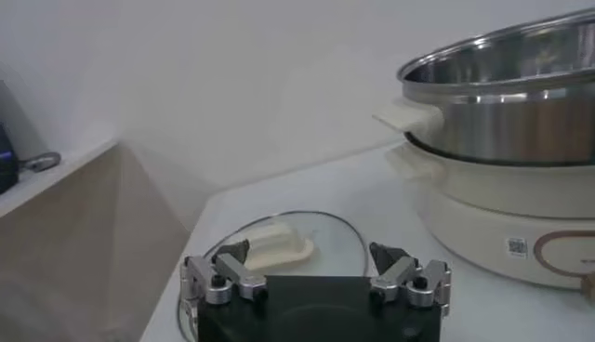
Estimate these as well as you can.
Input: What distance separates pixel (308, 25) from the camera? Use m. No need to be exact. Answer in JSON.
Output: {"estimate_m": 0.61}
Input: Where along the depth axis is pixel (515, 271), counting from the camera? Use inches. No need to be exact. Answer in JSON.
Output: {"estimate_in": 12}
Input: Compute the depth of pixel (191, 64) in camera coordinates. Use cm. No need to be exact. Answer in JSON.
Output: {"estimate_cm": 64}
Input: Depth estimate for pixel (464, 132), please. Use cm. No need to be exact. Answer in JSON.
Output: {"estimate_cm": 28}
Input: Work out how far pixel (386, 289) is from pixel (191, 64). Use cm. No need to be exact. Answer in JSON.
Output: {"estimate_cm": 64}
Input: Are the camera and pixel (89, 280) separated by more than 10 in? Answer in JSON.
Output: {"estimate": true}
